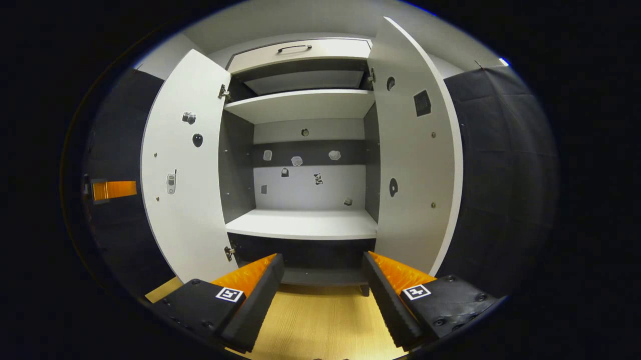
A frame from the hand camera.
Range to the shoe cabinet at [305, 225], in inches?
19.6in
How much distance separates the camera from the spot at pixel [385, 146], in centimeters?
34.0cm
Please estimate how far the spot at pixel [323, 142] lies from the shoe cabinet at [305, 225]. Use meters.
0.387m
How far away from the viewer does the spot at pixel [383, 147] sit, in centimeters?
35.5cm
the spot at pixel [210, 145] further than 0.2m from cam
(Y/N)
Y
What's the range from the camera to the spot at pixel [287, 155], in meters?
0.668m
